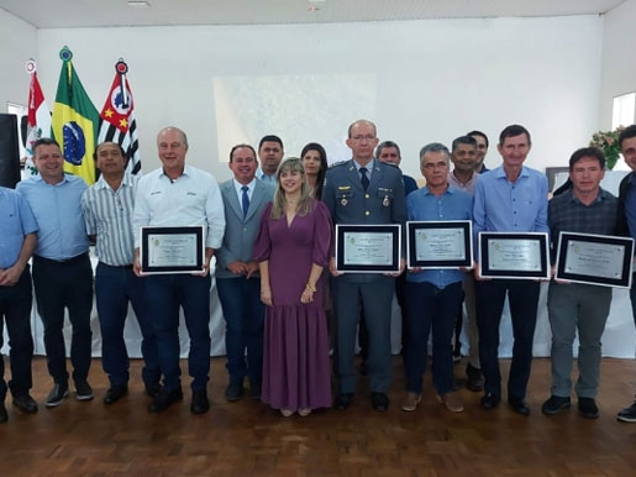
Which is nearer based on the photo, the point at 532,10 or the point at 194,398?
the point at 194,398

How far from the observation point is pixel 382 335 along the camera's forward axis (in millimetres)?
3123

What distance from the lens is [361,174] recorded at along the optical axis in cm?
305

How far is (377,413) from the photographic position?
312 centimetres

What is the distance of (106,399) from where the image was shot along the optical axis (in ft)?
10.6

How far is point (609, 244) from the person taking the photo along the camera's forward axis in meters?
2.77

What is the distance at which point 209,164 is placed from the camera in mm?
8172

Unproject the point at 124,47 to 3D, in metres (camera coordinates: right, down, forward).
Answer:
(-2.99, -2.94, 7.93)

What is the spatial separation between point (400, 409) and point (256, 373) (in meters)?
0.92

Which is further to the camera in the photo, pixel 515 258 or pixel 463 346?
pixel 463 346

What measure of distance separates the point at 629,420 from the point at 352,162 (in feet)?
7.01

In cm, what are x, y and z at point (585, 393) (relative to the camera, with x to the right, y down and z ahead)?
(157, 91, 312)

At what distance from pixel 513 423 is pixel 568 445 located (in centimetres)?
32

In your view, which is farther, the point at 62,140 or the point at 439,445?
the point at 62,140

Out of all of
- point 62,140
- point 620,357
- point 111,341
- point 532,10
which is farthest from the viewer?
point 532,10

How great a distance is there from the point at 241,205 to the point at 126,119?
9.30 feet

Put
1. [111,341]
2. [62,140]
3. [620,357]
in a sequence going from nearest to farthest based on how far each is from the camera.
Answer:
[111,341] → [620,357] → [62,140]

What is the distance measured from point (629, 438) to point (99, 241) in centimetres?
317

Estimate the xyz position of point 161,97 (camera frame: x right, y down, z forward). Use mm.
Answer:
(-2432, -2189, 7980)

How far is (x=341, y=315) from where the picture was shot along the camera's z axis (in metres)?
3.12

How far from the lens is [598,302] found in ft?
9.67

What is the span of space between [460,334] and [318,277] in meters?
1.68

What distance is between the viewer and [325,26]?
7.86m
